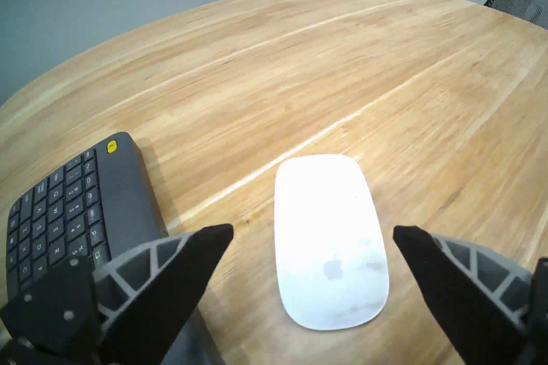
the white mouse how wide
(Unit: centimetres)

5.7cm.

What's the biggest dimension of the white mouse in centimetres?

10.7cm.

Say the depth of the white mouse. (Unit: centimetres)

12.2cm.

